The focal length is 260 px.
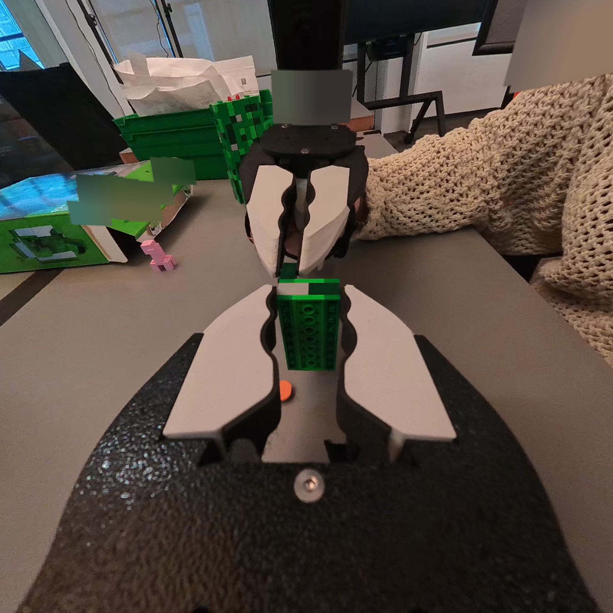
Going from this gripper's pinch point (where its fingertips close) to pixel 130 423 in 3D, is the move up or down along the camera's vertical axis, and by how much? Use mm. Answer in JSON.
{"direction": "down", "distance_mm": 38}

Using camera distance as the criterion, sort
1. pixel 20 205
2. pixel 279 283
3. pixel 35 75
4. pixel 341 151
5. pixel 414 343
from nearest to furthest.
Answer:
1. pixel 414 343
2. pixel 279 283
3. pixel 341 151
4. pixel 20 205
5. pixel 35 75

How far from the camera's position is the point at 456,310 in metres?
0.231

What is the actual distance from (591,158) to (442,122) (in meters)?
2.863

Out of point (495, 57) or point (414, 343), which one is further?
point (495, 57)

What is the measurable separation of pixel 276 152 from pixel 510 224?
1.045 feet

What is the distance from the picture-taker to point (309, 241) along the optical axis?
0.147 meters

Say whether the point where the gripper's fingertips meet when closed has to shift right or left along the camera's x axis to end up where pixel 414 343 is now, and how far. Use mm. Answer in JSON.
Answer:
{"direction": "right", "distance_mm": 37}

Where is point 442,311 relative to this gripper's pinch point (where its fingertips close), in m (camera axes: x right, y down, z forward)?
(0.122, 0.013, 0.088)

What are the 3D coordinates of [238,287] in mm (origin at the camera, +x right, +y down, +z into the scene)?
(-78, -22, 294)

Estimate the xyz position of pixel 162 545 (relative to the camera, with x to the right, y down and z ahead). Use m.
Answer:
(-0.023, 0.039, 0.042)

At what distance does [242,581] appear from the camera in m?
0.039

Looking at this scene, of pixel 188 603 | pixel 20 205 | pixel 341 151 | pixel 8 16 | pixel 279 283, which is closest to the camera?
pixel 188 603

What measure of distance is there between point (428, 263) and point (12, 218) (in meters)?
0.510

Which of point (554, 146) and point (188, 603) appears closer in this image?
point (188, 603)

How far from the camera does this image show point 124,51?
301.3cm

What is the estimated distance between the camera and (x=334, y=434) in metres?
0.169

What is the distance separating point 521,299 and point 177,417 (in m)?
0.280

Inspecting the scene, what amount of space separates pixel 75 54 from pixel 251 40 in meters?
1.926

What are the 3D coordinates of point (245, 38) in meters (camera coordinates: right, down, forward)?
(-0.712, -3.103, 2.981)

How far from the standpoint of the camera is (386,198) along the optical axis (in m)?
0.296

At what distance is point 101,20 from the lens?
2.843 metres

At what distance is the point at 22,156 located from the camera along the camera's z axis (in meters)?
2.559

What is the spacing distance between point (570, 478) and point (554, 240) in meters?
0.320

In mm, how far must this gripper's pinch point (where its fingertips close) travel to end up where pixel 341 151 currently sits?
115

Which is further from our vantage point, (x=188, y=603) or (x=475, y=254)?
(x=475, y=254)

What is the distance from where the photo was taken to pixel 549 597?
0.124ft
